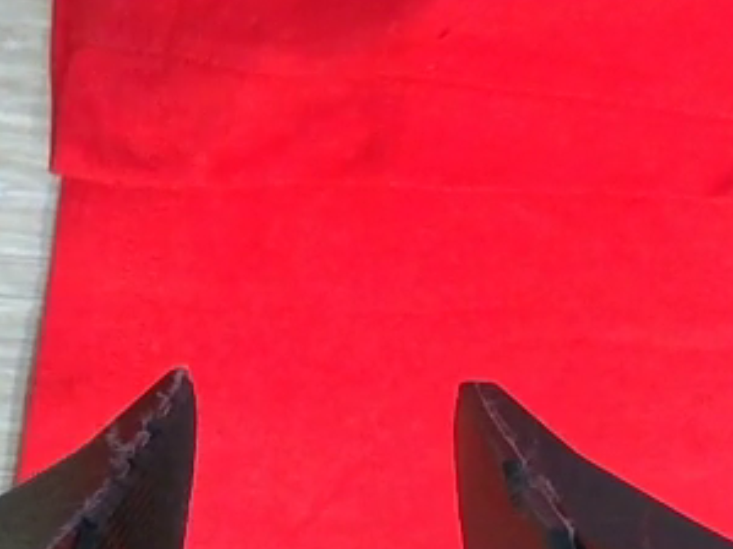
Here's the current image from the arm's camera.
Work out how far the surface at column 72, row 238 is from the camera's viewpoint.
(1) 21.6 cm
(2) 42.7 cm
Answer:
1
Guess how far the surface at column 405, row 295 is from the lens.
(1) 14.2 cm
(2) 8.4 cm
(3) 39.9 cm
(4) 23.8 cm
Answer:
4
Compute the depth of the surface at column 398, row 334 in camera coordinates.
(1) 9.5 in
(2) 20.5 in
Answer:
1
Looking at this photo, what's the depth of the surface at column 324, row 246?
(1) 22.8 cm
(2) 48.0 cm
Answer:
1
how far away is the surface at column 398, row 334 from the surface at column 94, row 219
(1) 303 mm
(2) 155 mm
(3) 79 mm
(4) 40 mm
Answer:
3
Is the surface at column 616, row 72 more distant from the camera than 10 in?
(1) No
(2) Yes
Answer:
1
